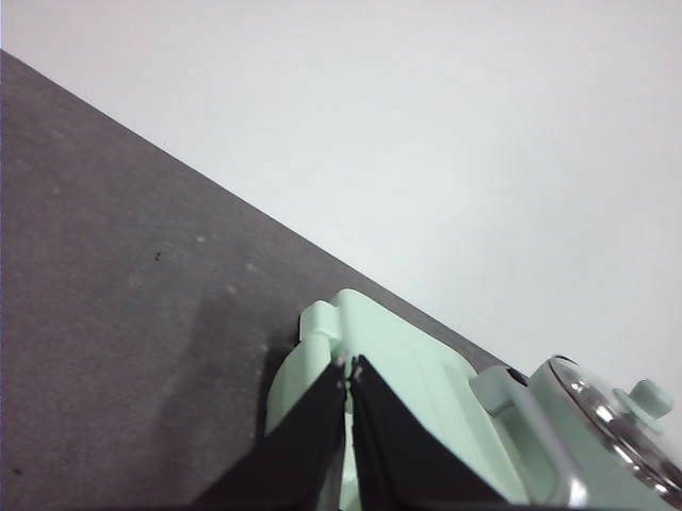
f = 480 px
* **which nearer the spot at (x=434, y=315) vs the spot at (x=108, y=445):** The spot at (x=108, y=445).
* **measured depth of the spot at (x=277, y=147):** 27 inches.
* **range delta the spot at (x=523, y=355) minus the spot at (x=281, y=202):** 7 inches.
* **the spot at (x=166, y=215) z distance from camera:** 21 inches.
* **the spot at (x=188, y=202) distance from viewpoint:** 23 inches.
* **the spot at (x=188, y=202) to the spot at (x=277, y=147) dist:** 7 inches.
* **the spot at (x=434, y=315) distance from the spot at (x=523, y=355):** 8 inches.
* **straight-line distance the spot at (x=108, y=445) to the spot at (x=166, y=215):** 12 inches.
